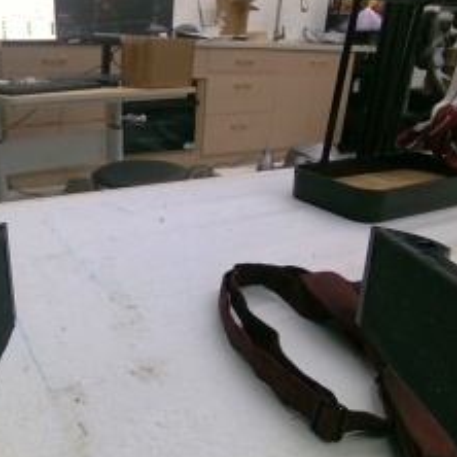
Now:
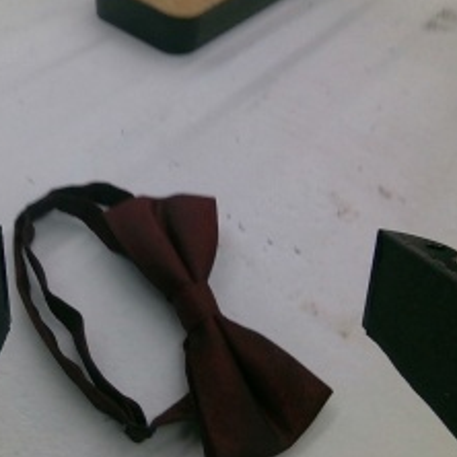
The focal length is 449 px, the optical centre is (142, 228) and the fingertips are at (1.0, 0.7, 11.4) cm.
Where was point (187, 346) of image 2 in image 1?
[380, 380]
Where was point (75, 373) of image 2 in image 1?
[261, 361]
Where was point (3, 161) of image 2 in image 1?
[213, 255]
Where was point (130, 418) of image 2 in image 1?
[322, 398]
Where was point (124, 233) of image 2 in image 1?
[319, 289]
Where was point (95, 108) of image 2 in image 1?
[290, 240]
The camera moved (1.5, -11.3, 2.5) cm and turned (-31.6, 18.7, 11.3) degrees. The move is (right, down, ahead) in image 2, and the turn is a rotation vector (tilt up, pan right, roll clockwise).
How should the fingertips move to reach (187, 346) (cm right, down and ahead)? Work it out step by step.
Match in image 1: (380, 380)
Lens distortion: small
With the camera's turn undone = (380, 380) rotated by (31.6, -18.7, -11.3) degrees = (211, 91)
Disparity in y = 91 - 346 = -255 px
Pixels from centre = 91 - 228 = -137 px
Depth = (focal length × move down - pixels from centre × move ahead) / disparity = (449 × (-11.3) - (-137) × 2.5) / (-255) = (-5073.7 - (-342.5)) / (-255) = -4731.2 / (-255) = 18.6 cm
Right of the camera = (x - centre x) × depth / focal length = (187 - 142) × 18.6 / 449 = 1.9 cm
Down from the camera = (y - centre y) × depth / focal length = (346 - 228) × 18.6 / 449 = 4.9 cm
From the fingertips = (right, down, depth) - fingertips = (1.9, 4.9, 18.6) - (1.0, 0.7, 11.4) = (0.9, 4.2, 7.2) cm
Is that point where the fingertips would close? no
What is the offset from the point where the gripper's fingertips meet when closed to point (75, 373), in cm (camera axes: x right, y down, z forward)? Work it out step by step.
Match in image 1: (261, 361)
Lens distortion: small
With the camera's turn undone = (261, 361) rotated by (31.6, -18.7, -11.3) degrees = (107, 95)
Disparity in y = 95 - 373 = -278 px
Pixels from centre = 95 - 228 = -133 px
Depth = (focal length × move down - pixels from centre × move ahead) / disparity = (449 × (-11.3) - (-133) × 2.5) / (-278) = (-5073.7 - (-332.5)) / (-278) = -4741.2 / (-278) = 17.1 cm
Right of the camera = (x - centre x) × depth / focal length = (75 - 142) × 17.1 / 449 = -2.6 cm
Down from the camera = (y - centre y) × depth / focal length = (373 - 228) × 17.1 / 449 = 5.5 cm
From the fingertips = (right, down, depth) - fingertips = (-2.6, 5.5, 17.1) - (1.0, 0.7, 11.4) = (-3.6, 4.8, 5.7) cm
Is that point where the fingertips would close? no
